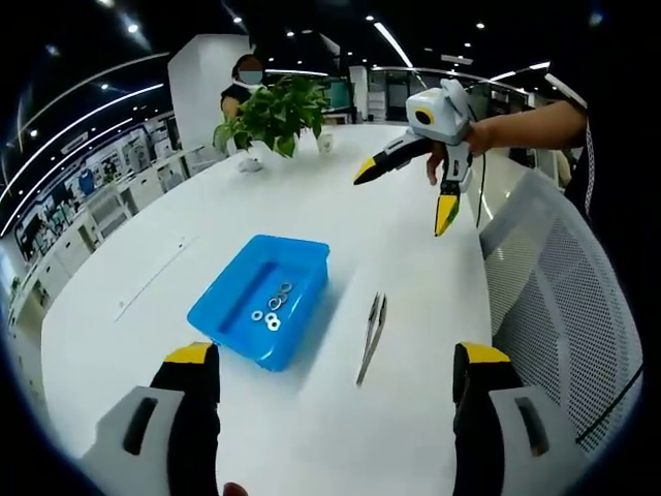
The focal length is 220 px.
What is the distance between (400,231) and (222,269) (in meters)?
0.32

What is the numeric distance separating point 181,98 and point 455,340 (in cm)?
426.7

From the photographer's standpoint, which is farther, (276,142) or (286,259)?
(276,142)

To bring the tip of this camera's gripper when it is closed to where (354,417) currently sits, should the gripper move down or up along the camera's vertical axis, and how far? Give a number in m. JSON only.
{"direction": "down", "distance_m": 0.100}

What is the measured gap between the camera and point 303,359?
0.704 ft

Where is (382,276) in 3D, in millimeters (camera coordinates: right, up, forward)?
(68, -38, 302)

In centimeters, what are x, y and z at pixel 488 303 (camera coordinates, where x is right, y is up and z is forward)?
(20.9, -7.4, 23.7)

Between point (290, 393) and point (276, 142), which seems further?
point (276, 142)

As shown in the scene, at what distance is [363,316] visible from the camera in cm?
25.3

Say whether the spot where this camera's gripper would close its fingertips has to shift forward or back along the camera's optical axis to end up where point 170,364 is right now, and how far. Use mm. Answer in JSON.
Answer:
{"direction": "back", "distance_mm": 48}

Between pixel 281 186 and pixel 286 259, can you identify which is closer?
pixel 286 259

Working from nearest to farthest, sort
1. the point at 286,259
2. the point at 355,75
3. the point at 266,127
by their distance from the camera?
the point at 286,259
the point at 266,127
the point at 355,75

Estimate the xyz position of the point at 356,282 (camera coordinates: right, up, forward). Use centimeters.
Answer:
(3.0, -4.6, 29.7)

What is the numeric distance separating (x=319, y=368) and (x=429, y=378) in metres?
0.12

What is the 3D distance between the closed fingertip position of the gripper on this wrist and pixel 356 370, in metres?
0.11

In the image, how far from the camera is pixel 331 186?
562 mm

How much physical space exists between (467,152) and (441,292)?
0.633ft

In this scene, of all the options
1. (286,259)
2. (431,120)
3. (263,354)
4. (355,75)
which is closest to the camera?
(263,354)

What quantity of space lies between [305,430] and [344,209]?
0.40 metres

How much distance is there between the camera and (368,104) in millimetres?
5040

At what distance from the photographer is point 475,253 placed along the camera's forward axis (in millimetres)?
316

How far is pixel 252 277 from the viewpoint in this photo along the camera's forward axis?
0.31 m

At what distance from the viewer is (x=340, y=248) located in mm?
357

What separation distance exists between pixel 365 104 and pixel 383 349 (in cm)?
632.6

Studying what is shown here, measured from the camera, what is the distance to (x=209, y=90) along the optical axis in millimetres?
2173

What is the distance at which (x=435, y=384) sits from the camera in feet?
0.57

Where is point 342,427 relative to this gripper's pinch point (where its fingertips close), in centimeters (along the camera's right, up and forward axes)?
(0.4, -10.6, 3.7)
